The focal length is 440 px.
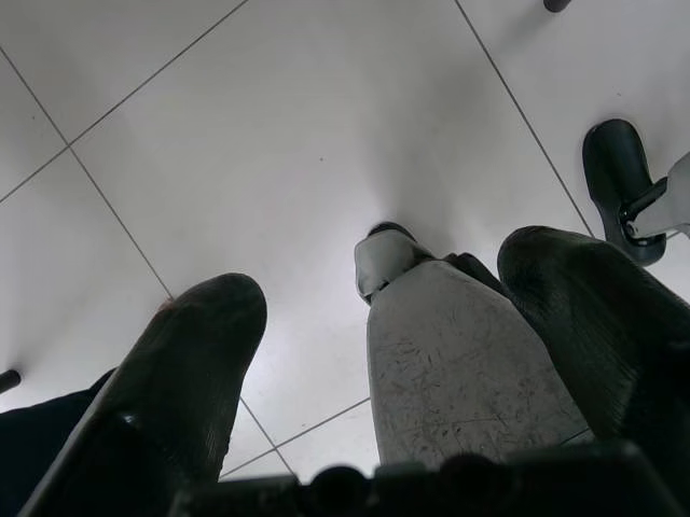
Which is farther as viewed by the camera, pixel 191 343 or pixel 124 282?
pixel 124 282

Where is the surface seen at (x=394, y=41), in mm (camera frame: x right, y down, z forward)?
(58, -279, 568)

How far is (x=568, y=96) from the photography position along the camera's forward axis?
21.93 inches

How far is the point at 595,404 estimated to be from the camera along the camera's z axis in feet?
0.24

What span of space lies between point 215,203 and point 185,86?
0.16 metres

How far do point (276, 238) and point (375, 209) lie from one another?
14.5 cm

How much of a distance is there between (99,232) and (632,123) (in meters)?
0.76

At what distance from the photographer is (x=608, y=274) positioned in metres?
0.07

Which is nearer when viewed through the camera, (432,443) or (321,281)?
(432,443)

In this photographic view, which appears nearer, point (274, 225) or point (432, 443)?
point (432, 443)

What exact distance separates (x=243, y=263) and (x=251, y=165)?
0.14 meters

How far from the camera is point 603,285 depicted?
0.226ft

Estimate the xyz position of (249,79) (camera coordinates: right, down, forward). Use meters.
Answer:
(-0.134, -0.240, 0.592)

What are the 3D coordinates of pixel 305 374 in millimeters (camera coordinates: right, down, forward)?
(-65, 174, 655)

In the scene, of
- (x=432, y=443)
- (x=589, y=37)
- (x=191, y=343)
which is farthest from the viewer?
(x=589, y=37)

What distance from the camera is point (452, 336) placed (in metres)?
0.14

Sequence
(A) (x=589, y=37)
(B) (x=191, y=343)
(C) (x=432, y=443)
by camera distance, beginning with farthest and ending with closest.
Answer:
1. (A) (x=589, y=37)
2. (C) (x=432, y=443)
3. (B) (x=191, y=343)

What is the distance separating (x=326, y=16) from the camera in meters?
0.57

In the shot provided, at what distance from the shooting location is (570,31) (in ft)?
1.79

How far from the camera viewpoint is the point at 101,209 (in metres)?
0.66

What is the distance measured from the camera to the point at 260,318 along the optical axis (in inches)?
3.76

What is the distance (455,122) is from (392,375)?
48.8 cm

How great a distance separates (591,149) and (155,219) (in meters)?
0.59
